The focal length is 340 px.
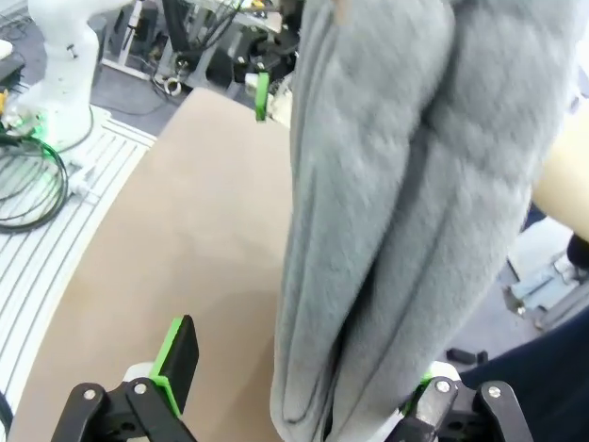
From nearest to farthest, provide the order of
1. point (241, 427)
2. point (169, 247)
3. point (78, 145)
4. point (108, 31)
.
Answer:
point (241, 427) → point (169, 247) → point (78, 145) → point (108, 31)

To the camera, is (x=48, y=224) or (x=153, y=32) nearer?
(x=48, y=224)

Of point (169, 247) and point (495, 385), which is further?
point (169, 247)

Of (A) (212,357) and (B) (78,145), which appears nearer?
(A) (212,357)

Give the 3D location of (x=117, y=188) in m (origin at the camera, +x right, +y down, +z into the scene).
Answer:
(-0.367, -0.068, 0.641)

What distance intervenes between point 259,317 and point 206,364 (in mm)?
107

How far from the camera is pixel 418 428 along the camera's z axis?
0.070 metres

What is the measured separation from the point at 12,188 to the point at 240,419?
58.5cm

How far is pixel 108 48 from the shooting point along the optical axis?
2213 millimetres

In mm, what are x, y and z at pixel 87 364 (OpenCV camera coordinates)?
(-229, 156, 304)

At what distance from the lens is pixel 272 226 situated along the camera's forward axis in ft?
1.931

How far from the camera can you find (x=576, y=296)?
2450mm

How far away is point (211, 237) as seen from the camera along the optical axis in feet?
1.663

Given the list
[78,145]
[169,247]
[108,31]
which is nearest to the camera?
[169,247]

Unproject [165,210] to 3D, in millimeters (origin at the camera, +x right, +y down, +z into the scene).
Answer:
(-196, -16, 493)

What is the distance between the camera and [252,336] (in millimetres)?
435

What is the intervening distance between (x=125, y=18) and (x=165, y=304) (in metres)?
2.606

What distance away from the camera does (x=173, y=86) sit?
222.8 cm

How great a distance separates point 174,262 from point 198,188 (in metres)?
0.157

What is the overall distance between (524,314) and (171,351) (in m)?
3.758

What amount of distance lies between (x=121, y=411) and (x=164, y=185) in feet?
1.601

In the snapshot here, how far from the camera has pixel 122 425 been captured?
0.079 metres

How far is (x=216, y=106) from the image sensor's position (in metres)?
0.744
